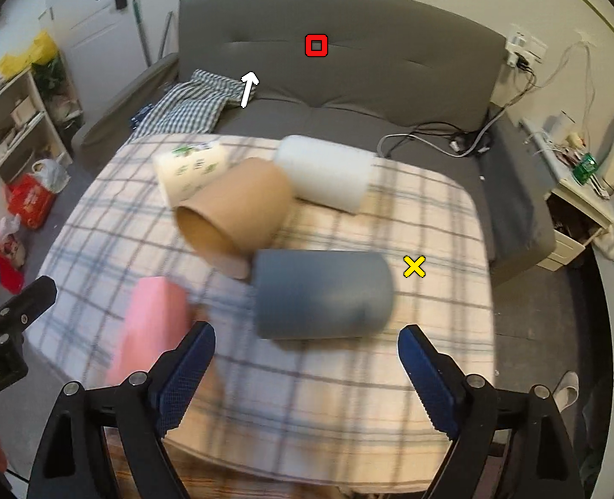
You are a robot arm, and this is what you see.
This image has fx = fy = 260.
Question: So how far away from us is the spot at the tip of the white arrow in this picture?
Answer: The camera is 29.9 inches from the spot at the tip of the white arrow.

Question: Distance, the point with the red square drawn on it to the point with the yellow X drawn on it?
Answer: Somewhere around 30.5 inches.

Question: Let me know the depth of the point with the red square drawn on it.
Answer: It's about 25.4 inches away.

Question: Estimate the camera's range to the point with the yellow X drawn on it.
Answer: I'd estimate 10.3 inches.

